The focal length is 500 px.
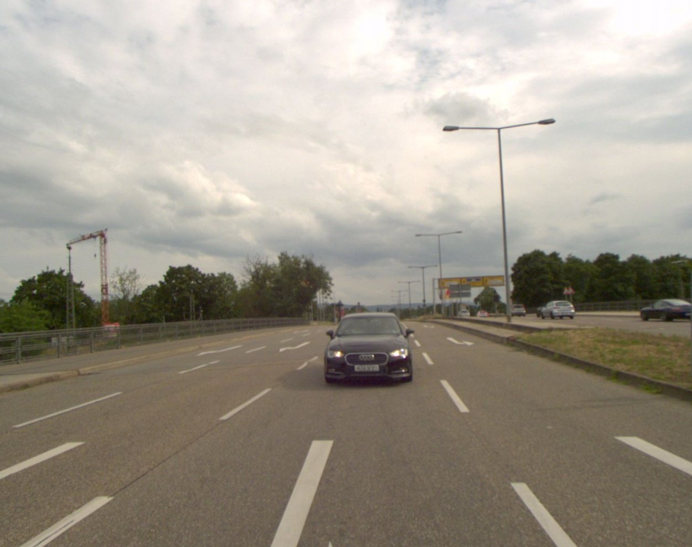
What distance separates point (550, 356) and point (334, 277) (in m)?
60.5

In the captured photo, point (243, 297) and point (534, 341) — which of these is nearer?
point (534, 341)

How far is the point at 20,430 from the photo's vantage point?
766 cm

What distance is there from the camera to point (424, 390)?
936 centimetres

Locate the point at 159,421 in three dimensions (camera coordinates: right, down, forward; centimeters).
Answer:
(-296, 234, 771)

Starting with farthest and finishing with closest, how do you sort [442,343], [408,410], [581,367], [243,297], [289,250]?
[243,297] > [289,250] > [442,343] > [581,367] > [408,410]

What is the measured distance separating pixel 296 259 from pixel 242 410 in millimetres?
60898

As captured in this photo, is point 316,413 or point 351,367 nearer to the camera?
point 316,413

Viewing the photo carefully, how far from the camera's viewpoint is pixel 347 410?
7.83m

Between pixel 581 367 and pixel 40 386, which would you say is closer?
pixel 581 367

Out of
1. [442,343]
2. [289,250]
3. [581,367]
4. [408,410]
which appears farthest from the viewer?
[289,250]

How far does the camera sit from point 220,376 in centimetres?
1300

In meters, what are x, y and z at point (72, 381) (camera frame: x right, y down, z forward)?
(-7.53, 2.97, 13.45)

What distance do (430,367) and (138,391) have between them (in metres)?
7.06

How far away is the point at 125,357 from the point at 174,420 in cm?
1200

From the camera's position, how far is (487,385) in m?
9.81

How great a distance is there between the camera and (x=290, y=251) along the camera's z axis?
232 ft

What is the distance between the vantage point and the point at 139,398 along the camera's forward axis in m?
10.1

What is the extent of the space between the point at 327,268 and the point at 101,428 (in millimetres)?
65175

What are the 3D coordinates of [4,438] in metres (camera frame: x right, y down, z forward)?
(-5.04, 2.44, 7.12)

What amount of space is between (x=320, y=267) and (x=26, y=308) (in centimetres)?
4331

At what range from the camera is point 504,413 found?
7.27 m

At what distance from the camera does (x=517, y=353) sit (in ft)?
50.8
